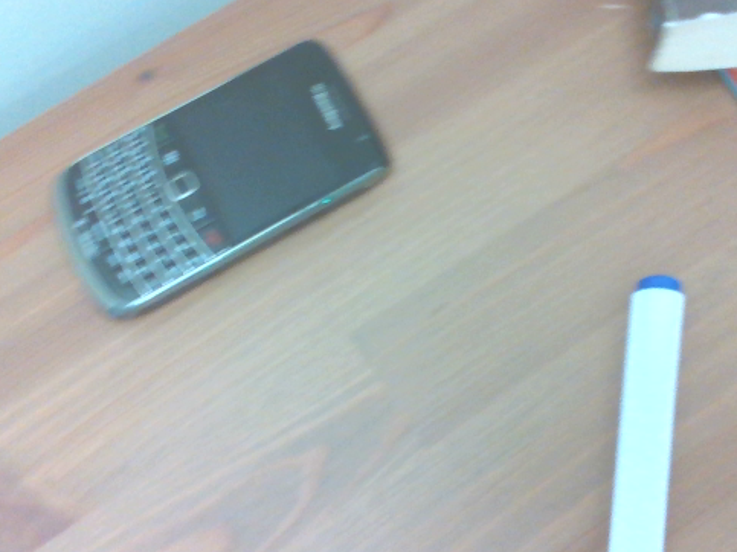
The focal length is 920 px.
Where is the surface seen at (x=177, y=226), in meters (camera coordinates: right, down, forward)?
(-0.060, -0.016, 0.296)

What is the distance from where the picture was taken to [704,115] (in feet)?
1.000

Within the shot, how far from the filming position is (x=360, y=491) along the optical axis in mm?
274

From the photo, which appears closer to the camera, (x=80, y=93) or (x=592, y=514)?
(x=592, y=514)

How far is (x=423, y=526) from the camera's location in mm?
269

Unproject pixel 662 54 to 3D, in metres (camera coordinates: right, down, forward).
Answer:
(0.091, -0.069, 0.288)

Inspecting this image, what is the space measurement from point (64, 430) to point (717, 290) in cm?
20.6

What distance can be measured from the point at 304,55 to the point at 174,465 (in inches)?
5.53

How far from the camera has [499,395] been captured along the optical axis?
28.0 centimetres

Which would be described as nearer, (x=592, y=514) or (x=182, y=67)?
(x=592, y=514)

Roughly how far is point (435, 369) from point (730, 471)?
9.1 cm

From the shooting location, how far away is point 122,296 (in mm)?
291

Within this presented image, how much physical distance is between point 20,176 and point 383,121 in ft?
0.411

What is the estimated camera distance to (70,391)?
11.57 inches

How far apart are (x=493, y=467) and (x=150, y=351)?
0.373ft

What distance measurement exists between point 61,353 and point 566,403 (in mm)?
159

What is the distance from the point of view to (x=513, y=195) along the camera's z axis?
0.302m

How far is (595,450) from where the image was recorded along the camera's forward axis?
27.2 cm

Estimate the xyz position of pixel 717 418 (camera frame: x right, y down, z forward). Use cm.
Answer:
(10.3, 4.2, 27.1)

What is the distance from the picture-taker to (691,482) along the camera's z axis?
0.265m
